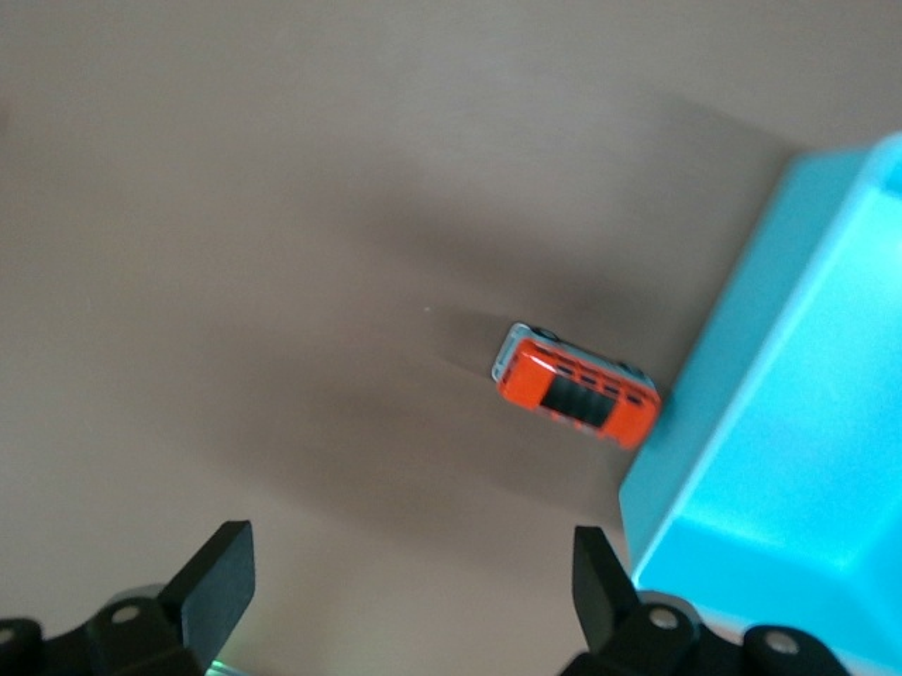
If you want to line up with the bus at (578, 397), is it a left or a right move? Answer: It's right for the bus at (578, 397).
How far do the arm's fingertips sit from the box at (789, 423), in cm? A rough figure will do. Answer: Around 38 cm, I'd say.
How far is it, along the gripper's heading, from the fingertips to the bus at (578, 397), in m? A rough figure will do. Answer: Roughly 0.22 m ahead of the tips.
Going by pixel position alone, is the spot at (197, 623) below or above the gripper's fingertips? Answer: In the picture, the spot at (197, 623) is below the gripper's fingertips.
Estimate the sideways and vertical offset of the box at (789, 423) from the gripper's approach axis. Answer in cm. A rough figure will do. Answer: It's 28 cm to the right and 4 cm down.
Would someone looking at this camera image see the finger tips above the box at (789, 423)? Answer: No.
